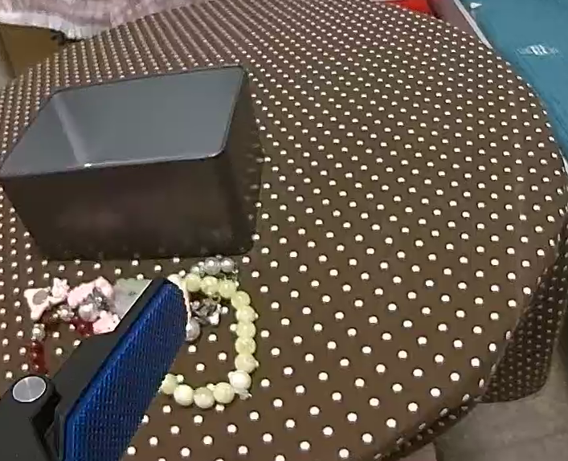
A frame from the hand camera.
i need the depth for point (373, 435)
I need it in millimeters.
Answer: About 196 mm
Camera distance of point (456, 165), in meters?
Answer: About 0.303 m
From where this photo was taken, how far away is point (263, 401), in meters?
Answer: About 0.217 m
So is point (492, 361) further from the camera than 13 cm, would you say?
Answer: Yes
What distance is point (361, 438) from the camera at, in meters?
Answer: About 0.196 m
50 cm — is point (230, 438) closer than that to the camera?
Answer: Yes
